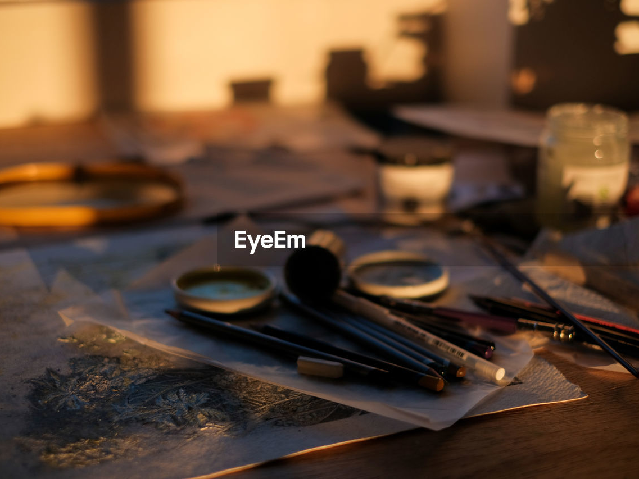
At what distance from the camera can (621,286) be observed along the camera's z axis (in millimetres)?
590

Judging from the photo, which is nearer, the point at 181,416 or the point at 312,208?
the point at 181,416

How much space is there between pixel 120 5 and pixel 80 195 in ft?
1.71

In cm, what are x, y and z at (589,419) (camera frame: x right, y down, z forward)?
(18, 12, 44)

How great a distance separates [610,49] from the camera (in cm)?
102

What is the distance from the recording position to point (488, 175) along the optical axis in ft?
3.33

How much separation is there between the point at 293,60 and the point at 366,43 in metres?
0.16

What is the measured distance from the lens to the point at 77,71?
4.13ft

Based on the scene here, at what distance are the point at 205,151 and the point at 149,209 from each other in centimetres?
31

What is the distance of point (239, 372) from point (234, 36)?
978mm

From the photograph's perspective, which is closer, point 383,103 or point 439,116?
point 439,116

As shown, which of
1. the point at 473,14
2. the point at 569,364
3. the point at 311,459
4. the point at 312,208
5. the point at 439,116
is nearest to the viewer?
the point at 311,459

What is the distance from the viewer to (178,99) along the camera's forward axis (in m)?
1.34

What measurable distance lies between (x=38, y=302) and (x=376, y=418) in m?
0.35

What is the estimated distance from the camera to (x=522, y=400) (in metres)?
0.45

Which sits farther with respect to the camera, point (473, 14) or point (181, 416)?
point (473, 14)

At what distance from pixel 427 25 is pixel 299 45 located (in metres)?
0.29

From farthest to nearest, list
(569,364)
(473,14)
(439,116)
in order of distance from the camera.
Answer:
(473,14), (439,116), (569,364)

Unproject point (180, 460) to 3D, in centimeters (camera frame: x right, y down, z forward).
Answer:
(-8, 13, 40)

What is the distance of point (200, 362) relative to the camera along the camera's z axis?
20.1 inches

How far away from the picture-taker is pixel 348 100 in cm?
142

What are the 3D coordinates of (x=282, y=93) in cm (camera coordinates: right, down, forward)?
(-8, -31, 139)

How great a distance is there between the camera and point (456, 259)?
72cm
